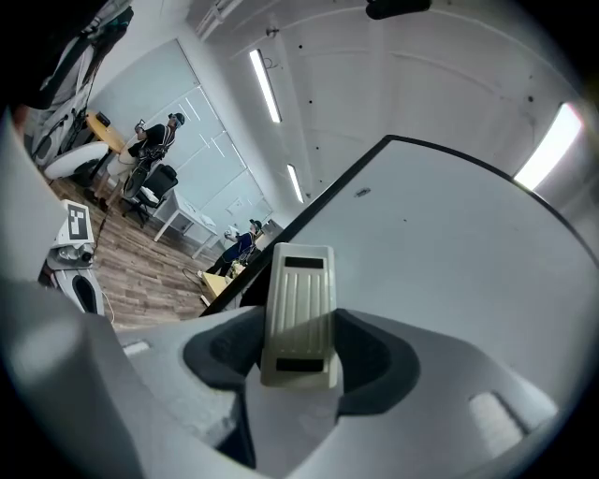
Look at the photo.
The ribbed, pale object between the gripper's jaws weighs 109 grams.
> Is the spot at pixel x=356, y=141 nearer the camera than the spot at pixel x=285, y=280 is?
No.
> Tell me which of the spot at pixel x=430, y=259 and the spot at pixel x=290, y=275 sits nearer to the lens.
The spot at pixel x=290, y=275.
> Depth estimate for the spot at pixel x=405, y=276, please. In centimeters, please.
12.8 cm.
> The eraser at x=300, y=314 and the spot at pixel x=236, y=146: which is further from the camera?
The spot at pixel x=236, y=146.
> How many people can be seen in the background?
Two people can be seen in the background.
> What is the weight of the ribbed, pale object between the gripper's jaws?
It weighs 109 grams.
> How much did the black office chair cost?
The photo can't tell us what the chair cost.
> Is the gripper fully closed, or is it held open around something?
Held open around an object
